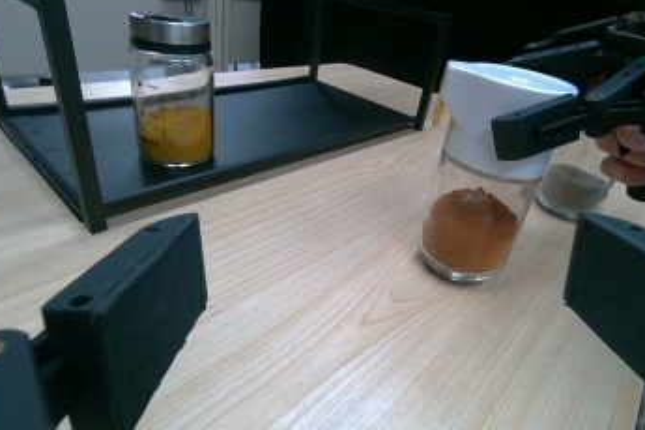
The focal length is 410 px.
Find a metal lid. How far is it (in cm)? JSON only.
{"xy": [159, 28], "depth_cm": 28.5}
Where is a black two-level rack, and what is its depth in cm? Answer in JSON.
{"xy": [288, 118], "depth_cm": 47.9}
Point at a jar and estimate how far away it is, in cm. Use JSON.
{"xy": [171, 70], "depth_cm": 30.1}
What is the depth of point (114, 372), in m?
0.068
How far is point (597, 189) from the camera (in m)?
0.373
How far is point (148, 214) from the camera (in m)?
0.293
